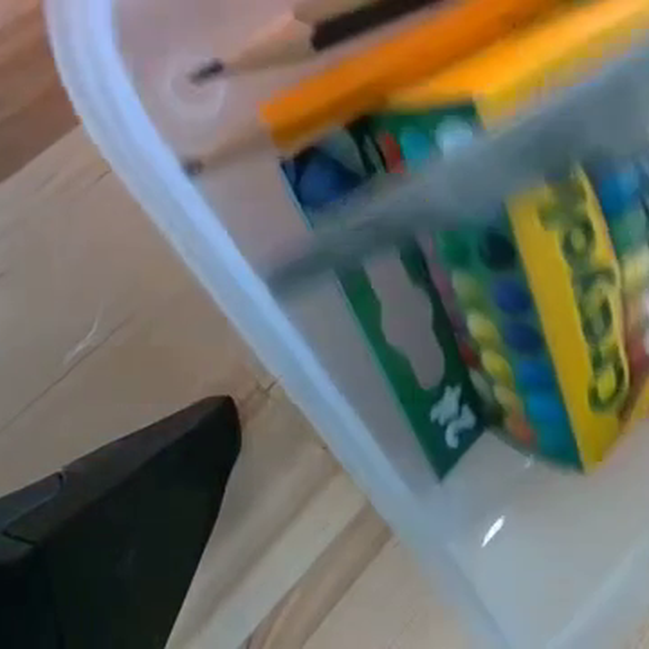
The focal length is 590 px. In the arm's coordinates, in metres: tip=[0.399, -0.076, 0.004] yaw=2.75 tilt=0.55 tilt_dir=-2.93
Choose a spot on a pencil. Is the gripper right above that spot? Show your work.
Pencil: pixel (282, 35)
Where the gripper would land: (424, 419)
Offset right in the image ≈ -0.029 m
Offset up in the image ≈ 0.073 m
Image right, in the arm's axes = (cos(yaw), sin(yaw)) = (cos(2.75), sin(2.75)) = (-0.924, 0.382)
Image up, in the arm's axes = (-sin(yaw), cos(yaw)) = (-0.382, -0.924)
Move = offset right × image right + offset up × image up = -0.029 × (-0.924, 0.382) + 0.073 × (-0.382, -0.924) = (-0.001, -0.079) m
New position = tip + move = (0.399, -0.076) + (-0.001, -0.079) = (0.398, -0.155) m
Length of the move = √((-0.001)² + (-0.079)²) = 0.079 m
Lined up (within 0.02 m)? 0.079 ≥ 0.02, so no
